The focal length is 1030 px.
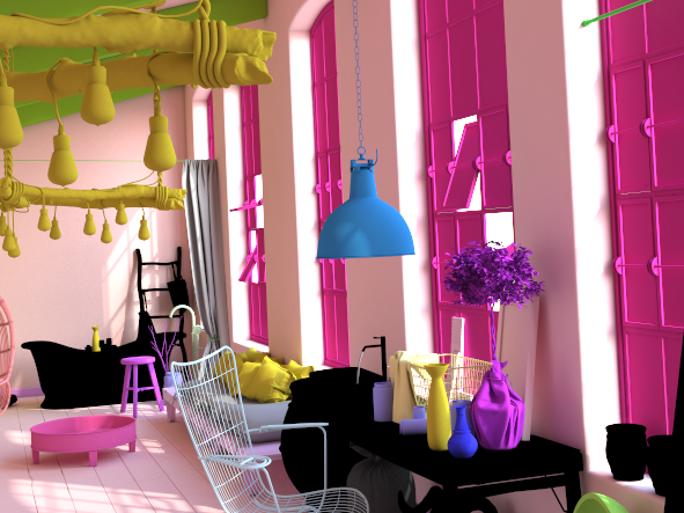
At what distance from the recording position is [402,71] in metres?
6.56

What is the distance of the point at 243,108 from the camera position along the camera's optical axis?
36.7ft

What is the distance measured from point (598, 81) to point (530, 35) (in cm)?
43

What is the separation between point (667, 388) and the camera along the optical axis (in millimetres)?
4409

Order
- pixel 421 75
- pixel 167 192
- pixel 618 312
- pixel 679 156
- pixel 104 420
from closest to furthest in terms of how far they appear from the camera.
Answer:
pixel 679 156 < pixel 618 312 < pixel 421 75 < pixel 167 192 < pixel 104 420

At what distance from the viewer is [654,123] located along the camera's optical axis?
4.37 m

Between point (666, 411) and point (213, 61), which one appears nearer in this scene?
point (213, 61)

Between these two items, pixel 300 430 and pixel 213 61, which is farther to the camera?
pixel 300 430

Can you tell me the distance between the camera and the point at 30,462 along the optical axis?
28.9ft

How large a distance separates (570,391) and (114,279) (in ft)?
30.1

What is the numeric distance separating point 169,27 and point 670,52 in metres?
2.23

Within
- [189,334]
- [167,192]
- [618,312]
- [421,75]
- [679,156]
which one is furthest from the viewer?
[189,334]

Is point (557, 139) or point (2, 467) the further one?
point (2, 467)

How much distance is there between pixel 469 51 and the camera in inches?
236

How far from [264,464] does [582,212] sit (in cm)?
184

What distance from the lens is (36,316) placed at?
1272 cm

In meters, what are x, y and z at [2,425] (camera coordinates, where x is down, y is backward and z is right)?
(1.74, -10.72, -3.50)

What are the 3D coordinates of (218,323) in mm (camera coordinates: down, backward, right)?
(741, -11456, -1374)

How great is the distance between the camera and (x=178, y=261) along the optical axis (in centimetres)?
1319

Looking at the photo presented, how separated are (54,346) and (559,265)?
28.7 ft

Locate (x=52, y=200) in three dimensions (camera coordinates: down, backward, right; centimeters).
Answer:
(-50, -912, -257)

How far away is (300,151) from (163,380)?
440cm

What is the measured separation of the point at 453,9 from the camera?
616 cm
